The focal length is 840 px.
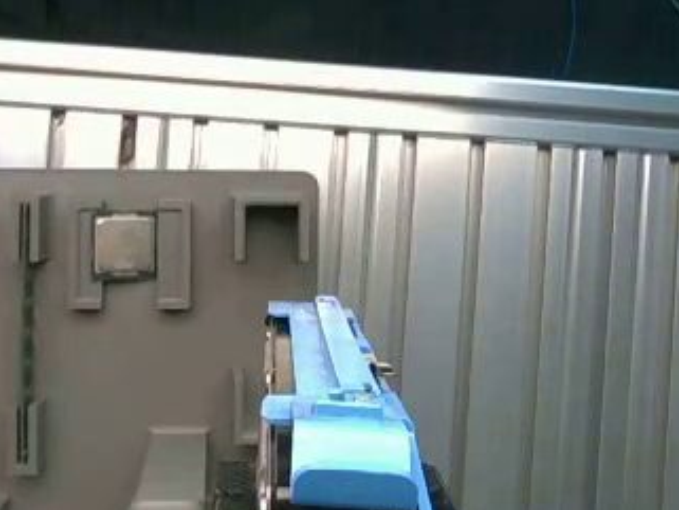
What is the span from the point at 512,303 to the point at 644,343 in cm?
8.2

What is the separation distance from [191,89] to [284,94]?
0.174 ft

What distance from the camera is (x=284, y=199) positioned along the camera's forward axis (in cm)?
43.5

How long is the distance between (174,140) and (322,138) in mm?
84

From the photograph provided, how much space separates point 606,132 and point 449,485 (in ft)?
0.73

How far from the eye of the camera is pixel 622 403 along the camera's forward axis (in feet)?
1.66

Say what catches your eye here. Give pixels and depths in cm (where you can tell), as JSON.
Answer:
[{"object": "ribbed metal table", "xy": [601, 335], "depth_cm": 50.3}, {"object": "processor chip", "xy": [130, 244], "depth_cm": 44.7}, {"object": "disk", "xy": [278, 388]}, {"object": "grey fixture plate", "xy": [138, 358], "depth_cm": 46.0}]

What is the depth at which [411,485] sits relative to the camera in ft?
0.38

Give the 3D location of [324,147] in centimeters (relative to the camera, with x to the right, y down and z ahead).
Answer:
(-0.9, -6.2, 47.6)

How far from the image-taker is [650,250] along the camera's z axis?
504 mm

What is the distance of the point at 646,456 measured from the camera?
51.1cm

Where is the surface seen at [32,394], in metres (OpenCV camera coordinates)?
(-0.167, 0.076, 0.452)

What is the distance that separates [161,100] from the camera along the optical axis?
1.514ft

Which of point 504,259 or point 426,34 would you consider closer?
point 504,259

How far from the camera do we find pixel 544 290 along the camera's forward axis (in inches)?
19.58

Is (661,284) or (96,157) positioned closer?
(96,157)

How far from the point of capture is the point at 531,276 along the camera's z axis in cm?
49.6
